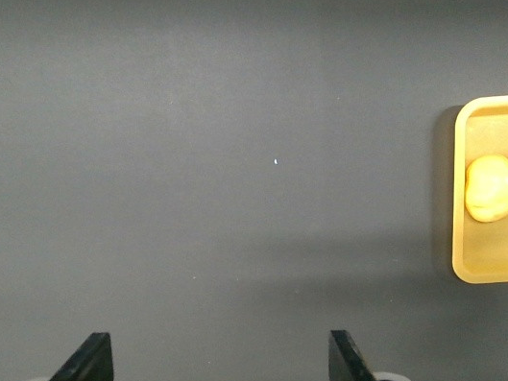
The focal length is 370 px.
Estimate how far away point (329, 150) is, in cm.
53.8
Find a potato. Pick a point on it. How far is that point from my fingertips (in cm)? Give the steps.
Where the fingertips would meet: pixel (221, 355), depth: about 16.4 cm
Potato: pixel (492, 187), depth: about 49.6 cm
Forward = object depth - fingertip depth = 49.6 - 16.4 = 33.2 cm
Right of the fingertips: about 34.3 cm
Down from the fingertips: about -9.9 cm
Straight-line distance = sqrt(forward^2 + right^2 + down^2) = sqrt(33.2^2 + 34.3^2 + (-9.9)^2) = 48.8 cm
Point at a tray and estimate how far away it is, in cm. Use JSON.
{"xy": [458, 259], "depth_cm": 53.4}
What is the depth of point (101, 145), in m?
0.545
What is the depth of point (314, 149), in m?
0.538
